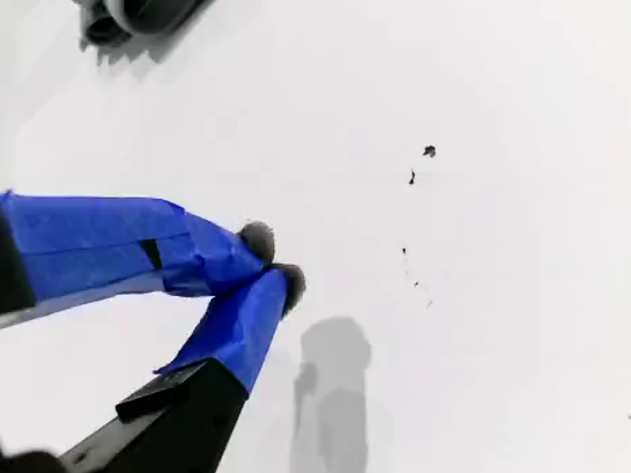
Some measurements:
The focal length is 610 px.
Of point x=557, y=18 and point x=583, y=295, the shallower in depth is point x=583, y=295.
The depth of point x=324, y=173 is 19cm.
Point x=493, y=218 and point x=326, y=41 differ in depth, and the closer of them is point x=493, y=218.
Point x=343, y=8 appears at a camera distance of 21cm.
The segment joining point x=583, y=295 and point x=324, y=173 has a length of 9cm.
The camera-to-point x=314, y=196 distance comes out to 19cm.
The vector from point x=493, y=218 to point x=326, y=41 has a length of 10cm.
